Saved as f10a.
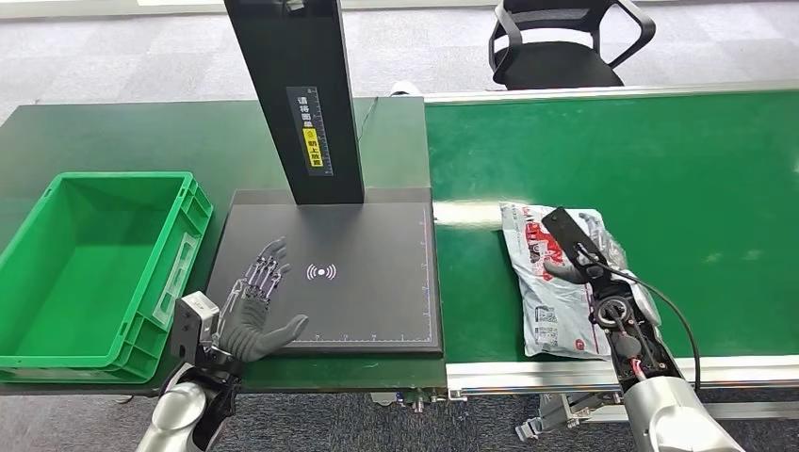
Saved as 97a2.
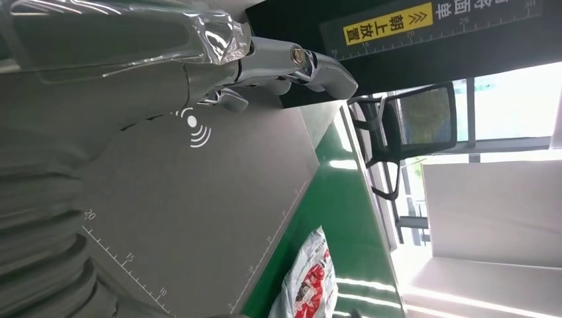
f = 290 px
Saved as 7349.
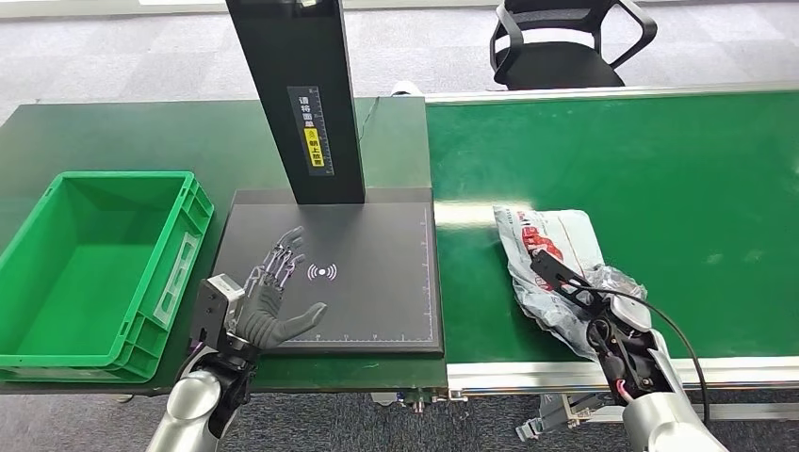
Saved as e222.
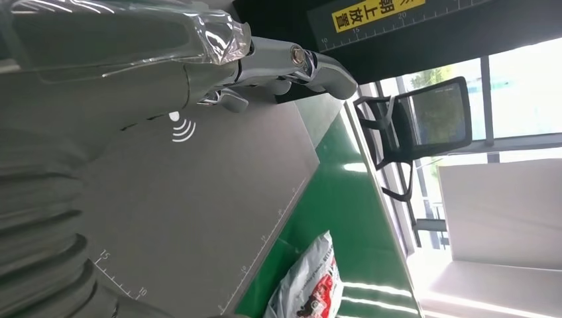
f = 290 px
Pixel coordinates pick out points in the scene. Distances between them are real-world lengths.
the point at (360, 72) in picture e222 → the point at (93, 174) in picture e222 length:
26.4cm
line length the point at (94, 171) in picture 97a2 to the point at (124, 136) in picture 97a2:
3.5cm
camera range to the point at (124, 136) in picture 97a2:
21.9cm
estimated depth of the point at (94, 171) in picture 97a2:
19.7cm
